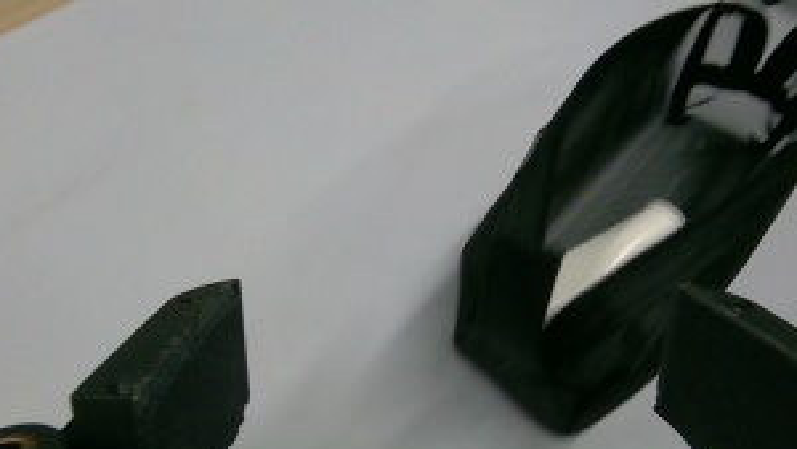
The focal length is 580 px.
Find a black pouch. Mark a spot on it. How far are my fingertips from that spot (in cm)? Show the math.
Where the fingertips would meet: pixel (453, 314), depth ~ 11.4 cm
Black pouch: pixel (641, 144), depth ~ 29.7 cm
Forward = object depth - fingertip depth = 29.7 - 11.4 = 18.3 cm
Right of the fingertips ~ 11.3 cm
Down from the fingertips ~ -7.6 cm
Total distance = sqrt(forward**2 + right**2 + down**2) = sqrt(18.3**2 + 11.3**2 + (-7.6)**2) = 22.8 cm
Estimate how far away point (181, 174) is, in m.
0.29
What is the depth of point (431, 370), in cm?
22.3
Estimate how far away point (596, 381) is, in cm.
18.0
